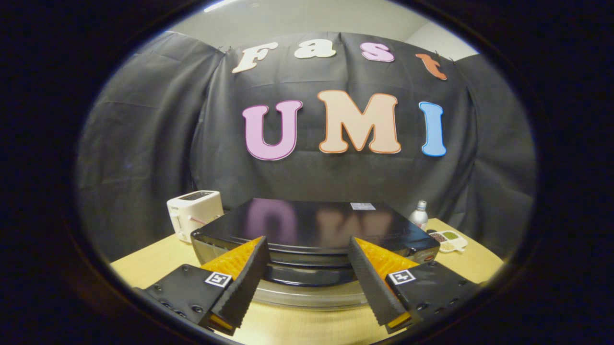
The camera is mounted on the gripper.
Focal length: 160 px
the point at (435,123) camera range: 561mm
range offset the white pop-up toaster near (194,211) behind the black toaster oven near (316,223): 134mm
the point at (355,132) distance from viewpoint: 619mm
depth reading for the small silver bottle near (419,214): 379mm
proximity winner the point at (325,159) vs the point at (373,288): the point at (373,288)
